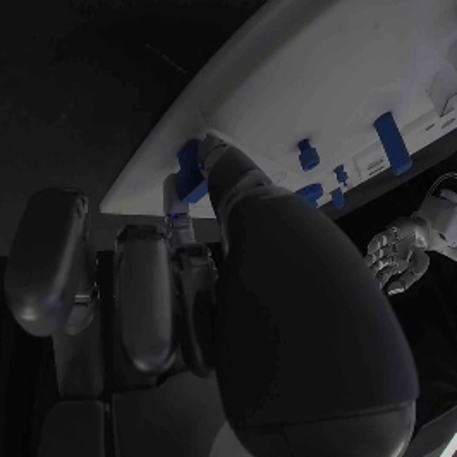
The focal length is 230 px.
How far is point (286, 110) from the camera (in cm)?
11.8
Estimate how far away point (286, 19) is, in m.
0.08
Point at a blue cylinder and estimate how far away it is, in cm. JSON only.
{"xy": [385, 126], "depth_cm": 14.6}
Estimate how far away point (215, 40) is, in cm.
9.4
